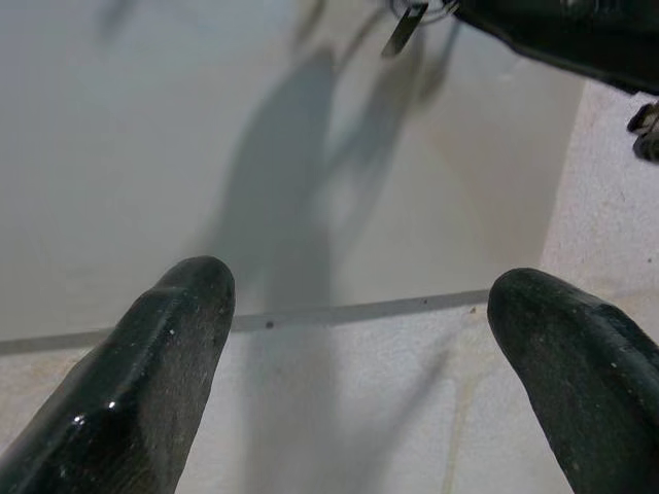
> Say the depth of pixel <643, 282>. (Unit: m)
I'd estimate 0.277 m.
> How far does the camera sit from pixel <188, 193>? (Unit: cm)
Roughly 16.2 cm from the viewpoint.
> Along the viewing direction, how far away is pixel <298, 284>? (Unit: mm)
About 192 mm from the camera.
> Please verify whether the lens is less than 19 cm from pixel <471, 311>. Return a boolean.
False
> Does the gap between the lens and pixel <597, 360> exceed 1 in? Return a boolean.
True
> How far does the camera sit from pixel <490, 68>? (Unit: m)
Its depth is about 0.182 m.
